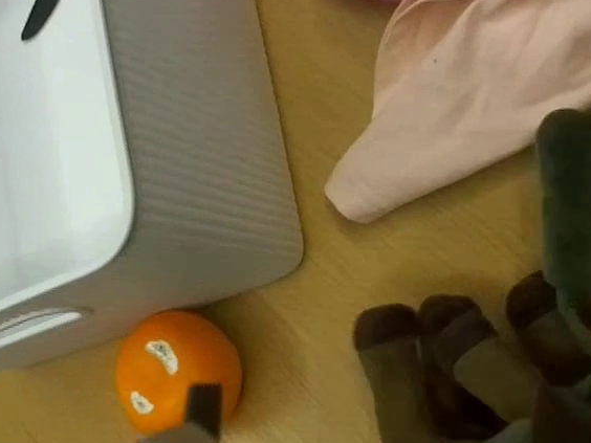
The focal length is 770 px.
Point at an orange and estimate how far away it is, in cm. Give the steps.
Pixel: (178, 355)
Opposite edges: (115, 381), (238, 357)
Size in the image = sqrt((238 - 115)**2 + (381 - 357)**2) = 125 px
True size ~ 7.3 cm
Distance = focal length * true size / size in the image = 770 * 7.3 / 125 = 45.0 cm
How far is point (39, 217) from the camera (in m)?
0.578
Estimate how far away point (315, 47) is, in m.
0.447
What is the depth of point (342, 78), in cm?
43.7
